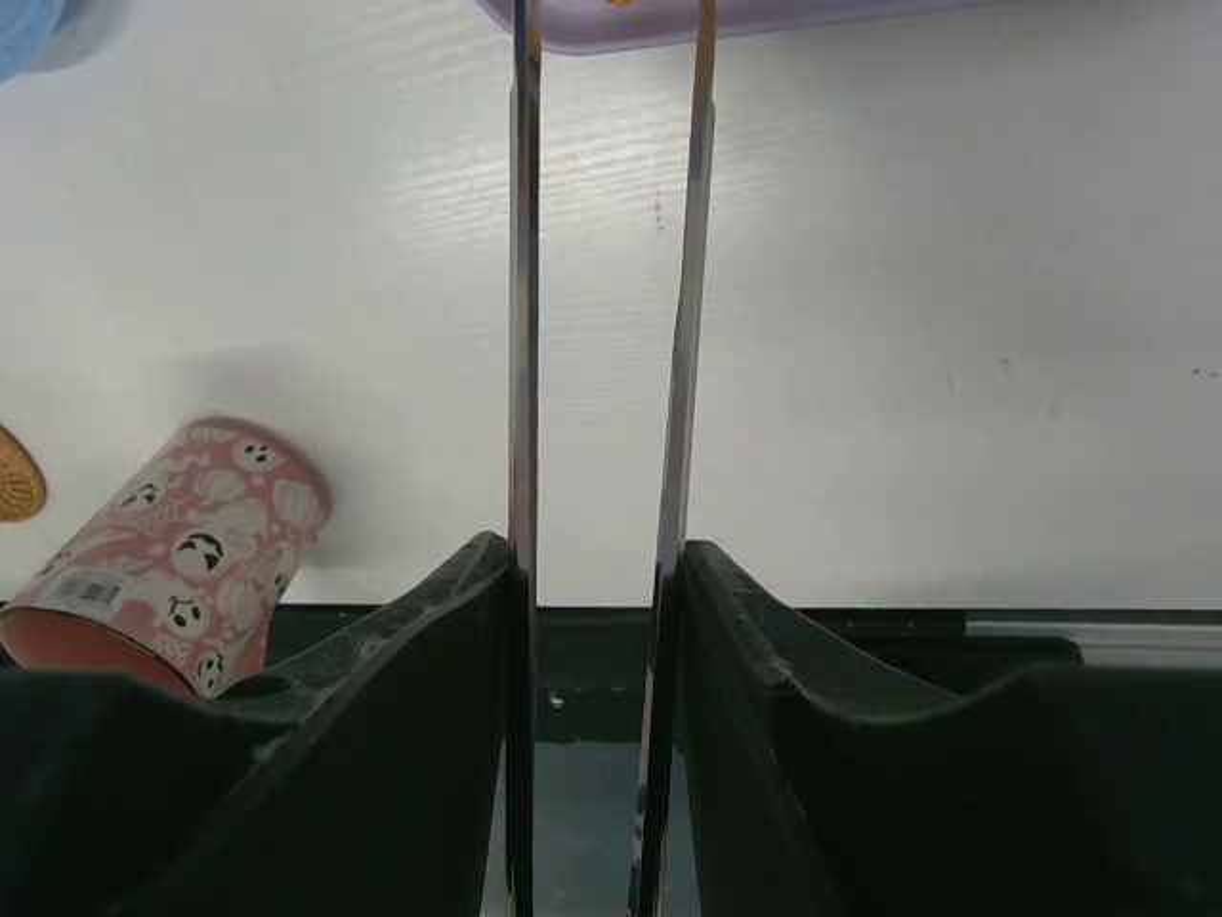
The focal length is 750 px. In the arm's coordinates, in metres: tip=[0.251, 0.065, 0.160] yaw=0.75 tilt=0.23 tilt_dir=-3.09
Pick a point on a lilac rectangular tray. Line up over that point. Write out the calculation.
Lilac rectangular tray: at (579, 27)
Spot straight below the gripper: (674, 229)
Offset right in the image ≈ -0.032 m
Offset up in the image ≈ 0.061 m
Image right, in the arm's axes = (cos(yaw), sin(yaw)) = (cos(0.75), sin(0.75)) = (0.732, 0.682)
Image up, in the arm's axes = (-sin(yaw), cos(yaw)) = (-0.682, 0.732)
Move = offset right · image right + offset up · image up = -0.032 · (0.732, 0.682) + 0.061 · (-0.682, 0.732) = (-0.065, 0.023) m
Target = tip + move = (0.251, 0.065) + (-0.065, 0.023) = (0.186, 0.088) m
Distance to move = √((-0.065)² + 0.023²) = 0.069 m
Lined up to begin with (within 0.02 m)? 0.069 ≥ 0.02, so no
